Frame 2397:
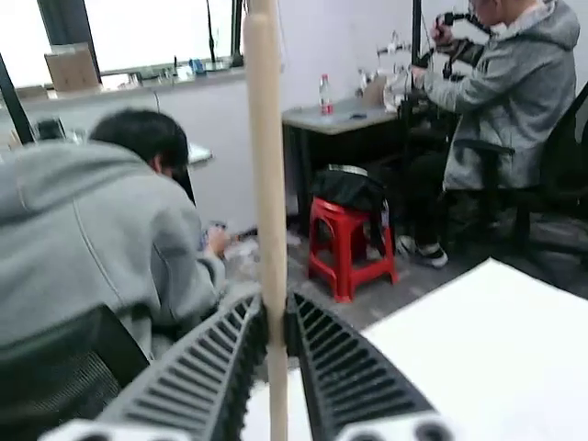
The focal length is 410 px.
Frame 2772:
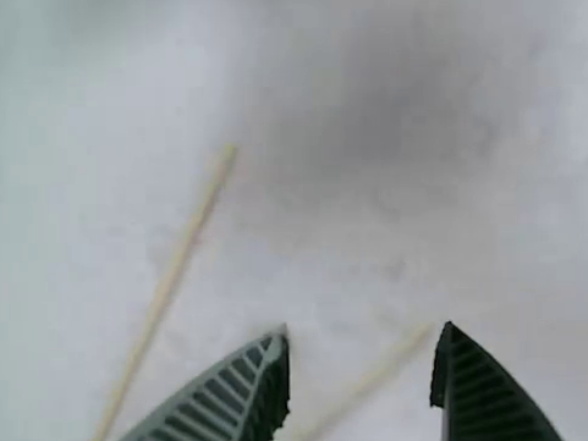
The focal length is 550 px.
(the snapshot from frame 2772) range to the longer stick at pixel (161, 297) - 0.28 m.
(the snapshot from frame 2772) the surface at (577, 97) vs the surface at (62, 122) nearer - The surface at (577, 97).
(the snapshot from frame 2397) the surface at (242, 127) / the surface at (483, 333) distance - 1.87 m.
